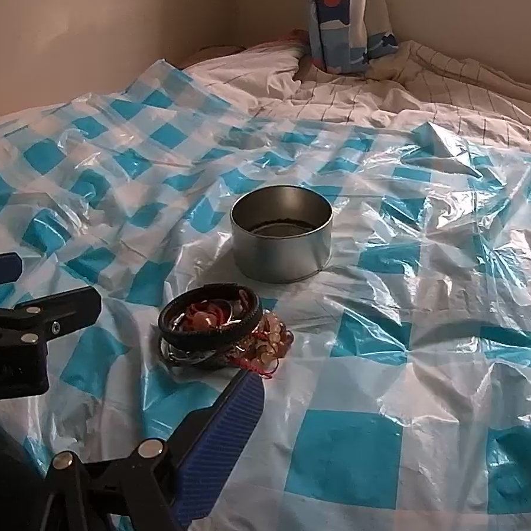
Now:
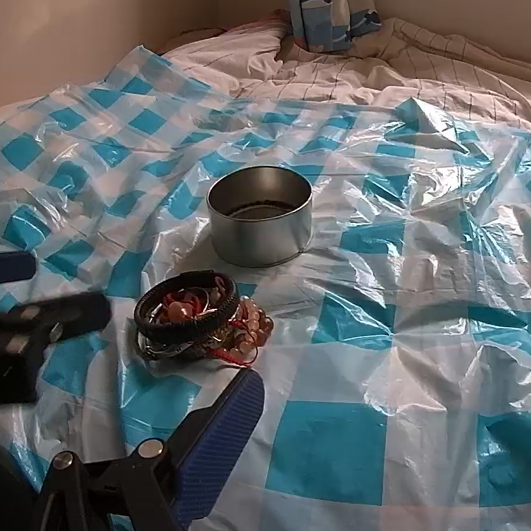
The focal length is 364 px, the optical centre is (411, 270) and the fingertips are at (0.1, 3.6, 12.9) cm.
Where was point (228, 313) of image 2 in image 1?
[251, 325]
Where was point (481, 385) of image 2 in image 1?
[492, 400]
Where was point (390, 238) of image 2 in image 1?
[406, 259]
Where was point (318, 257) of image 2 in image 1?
[337, 275]
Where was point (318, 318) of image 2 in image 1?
[336, 333]
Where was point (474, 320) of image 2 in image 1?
[485, 339]
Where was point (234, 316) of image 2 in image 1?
[256, 328]
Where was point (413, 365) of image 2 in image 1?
[427, 380]
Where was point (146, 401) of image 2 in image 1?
[168, 405]
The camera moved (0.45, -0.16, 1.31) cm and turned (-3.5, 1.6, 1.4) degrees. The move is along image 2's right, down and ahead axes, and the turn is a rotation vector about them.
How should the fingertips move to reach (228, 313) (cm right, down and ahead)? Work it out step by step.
Same point in image 1: (251, 325)
Lens distortion: too large to triangulate
Estimated depth ≈ 20.0 cm
Right of the camera ≈ -11.1 cm
Down from the camera ≈ 2.6 cm
Offset = (right, down, depth) - fingertips = (-11.1, 2.6, 20.0) - (0.1, 3.6, 12.9) = (-11.2, -1.0, 7.1) cm
Between the fingers? no
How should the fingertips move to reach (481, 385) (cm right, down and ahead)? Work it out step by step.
Same point in image 1: (492, 400)
Lens distortion: too large to triangulate
Estimated depth ≈ 20.2 cm
Right of the camera ≈ 4.1 cm
Down from the camera ≈ 6.7 cm
Offset = (right, down, depth) - fingertips = (4.1, 6.7, 20.2) - (0.1, 3.6, 12.9) = (4.0, 3.1, 7.3) cm
Between the fingers? no
